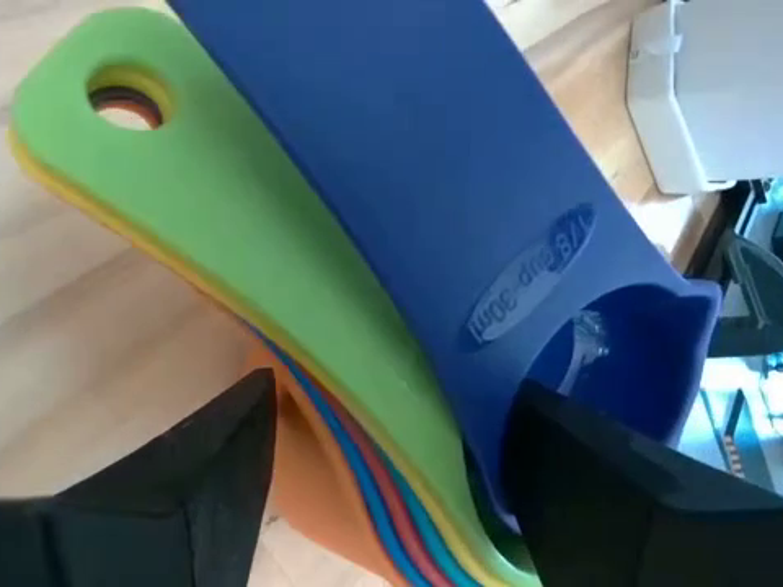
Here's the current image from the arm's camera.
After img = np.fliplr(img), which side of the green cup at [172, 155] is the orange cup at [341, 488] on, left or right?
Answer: Left.
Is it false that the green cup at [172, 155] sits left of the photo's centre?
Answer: No.
